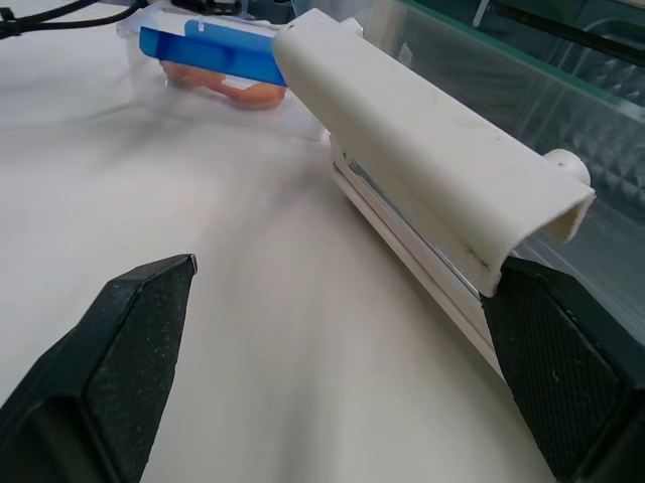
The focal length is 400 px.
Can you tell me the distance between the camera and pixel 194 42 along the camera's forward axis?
0.308 m

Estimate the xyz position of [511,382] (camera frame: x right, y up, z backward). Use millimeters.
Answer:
(40, -29, -80)

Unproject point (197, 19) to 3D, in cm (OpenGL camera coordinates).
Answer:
(-9.3, 17.3, -30.9)

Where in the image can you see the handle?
[428,150]

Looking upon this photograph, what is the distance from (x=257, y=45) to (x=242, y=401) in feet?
0.852

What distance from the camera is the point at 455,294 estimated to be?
0.695 ft

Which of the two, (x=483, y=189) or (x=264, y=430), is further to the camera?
(x=264, y=430)

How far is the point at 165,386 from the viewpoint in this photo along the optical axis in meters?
0.079

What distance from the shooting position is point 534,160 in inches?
3.23

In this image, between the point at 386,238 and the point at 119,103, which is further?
the point at 119,103

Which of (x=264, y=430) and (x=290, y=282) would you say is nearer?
(x=264, y=430)

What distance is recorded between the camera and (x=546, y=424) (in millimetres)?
69

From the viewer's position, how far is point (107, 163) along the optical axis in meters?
0.317

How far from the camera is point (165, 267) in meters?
0.084

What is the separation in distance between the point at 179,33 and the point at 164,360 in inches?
11.84

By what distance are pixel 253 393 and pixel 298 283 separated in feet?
0.268

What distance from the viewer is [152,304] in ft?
0.246

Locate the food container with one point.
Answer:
(218, 70)
